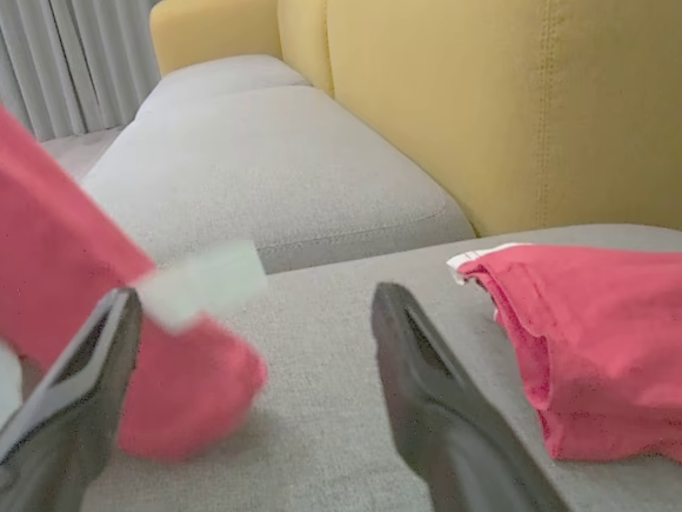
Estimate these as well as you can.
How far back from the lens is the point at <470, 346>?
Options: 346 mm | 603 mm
346 mm
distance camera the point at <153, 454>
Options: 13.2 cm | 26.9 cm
26.9 cm
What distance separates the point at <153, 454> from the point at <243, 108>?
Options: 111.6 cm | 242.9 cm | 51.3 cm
111.6 cm
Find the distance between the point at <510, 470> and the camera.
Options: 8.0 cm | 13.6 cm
8.0 cm
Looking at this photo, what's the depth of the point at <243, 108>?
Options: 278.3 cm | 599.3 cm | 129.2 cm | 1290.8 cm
129.2 cm
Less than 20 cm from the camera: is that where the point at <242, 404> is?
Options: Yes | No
No
